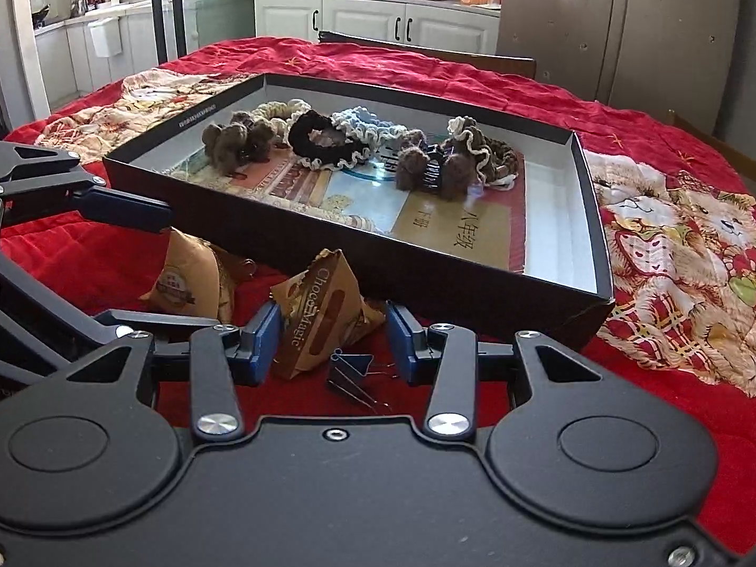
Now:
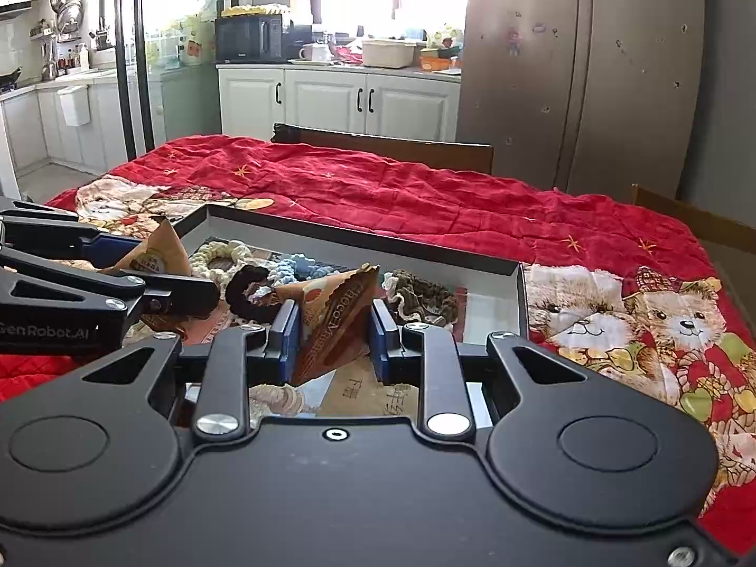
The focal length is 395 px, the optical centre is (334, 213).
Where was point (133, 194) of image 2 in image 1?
[182, 81]
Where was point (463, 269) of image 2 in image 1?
[520, 134]
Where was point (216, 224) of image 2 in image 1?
[274, 93]
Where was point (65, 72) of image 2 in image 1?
[95, 7]
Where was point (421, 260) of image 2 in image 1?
[480, 123]
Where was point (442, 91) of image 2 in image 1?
[481, 24]
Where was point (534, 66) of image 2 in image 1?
[573, 3]
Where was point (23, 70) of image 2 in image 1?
[51, 7]
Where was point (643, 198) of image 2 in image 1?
[680, 123]
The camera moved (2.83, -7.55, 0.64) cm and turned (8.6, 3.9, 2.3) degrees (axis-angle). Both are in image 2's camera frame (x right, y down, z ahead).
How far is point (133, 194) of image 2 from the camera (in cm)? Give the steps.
Same point in image 1: (182, 81)
Lens distortion: too large to triangulate
Depth by eye: about 51.6 cm
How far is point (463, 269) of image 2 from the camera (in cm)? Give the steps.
Same point in image 1: (520, 134)
Lens distortion: too large to triangulate
Depth by eye: about 32.9 cm
